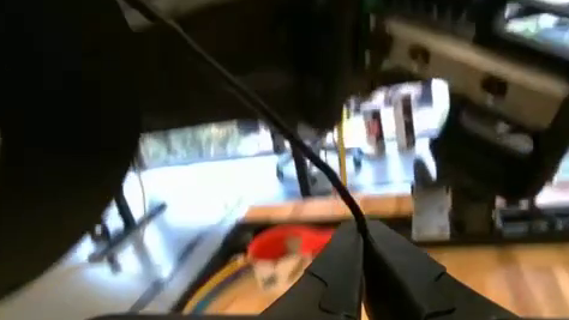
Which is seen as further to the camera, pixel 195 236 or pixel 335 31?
pixel 195 236

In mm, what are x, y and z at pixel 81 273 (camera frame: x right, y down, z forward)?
(-1224, 691, 2411)

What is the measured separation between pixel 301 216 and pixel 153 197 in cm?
296.2

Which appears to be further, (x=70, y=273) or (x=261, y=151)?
(x=261, y=151)

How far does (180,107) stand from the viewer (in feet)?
0.334

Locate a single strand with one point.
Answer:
[287,136]

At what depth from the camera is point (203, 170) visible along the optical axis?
3785 mm

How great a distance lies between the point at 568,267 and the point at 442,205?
0.184m

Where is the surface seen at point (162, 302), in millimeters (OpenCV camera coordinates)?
(-604, 714, 1958)

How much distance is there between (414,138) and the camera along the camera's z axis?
3.211m

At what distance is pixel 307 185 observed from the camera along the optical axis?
2363 mm

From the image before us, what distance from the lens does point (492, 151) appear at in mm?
102

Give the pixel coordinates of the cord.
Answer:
(340, 188)

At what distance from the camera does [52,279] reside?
2423 millimetres

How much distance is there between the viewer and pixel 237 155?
12.395ft

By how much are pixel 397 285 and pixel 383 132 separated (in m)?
3.336

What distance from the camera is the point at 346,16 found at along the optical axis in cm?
9.6

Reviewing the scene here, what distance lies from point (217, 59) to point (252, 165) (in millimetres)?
3558

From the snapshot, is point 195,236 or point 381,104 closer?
point 195,236
